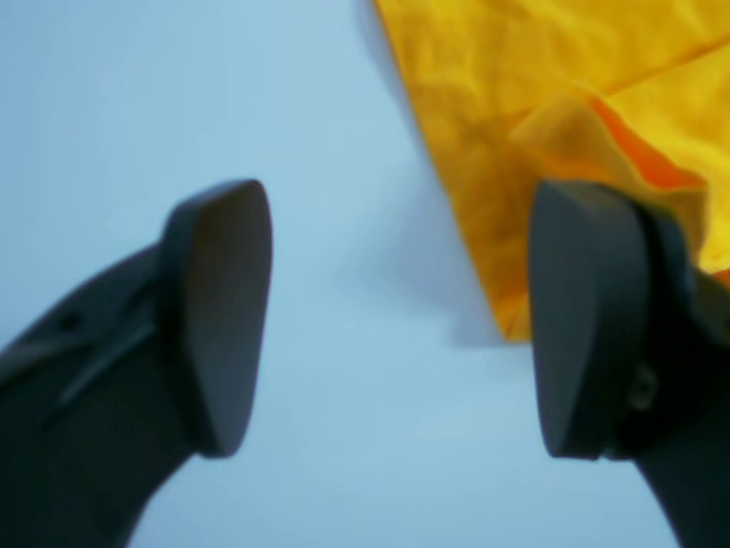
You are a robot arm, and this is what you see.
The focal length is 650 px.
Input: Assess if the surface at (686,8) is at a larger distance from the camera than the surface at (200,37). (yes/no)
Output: no
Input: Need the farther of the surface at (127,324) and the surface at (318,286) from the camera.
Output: My answer is the surface at (318,286).
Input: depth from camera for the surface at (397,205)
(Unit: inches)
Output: It's roughly 9 inches from the lens.
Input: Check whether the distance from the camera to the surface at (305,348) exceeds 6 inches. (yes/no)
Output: yes
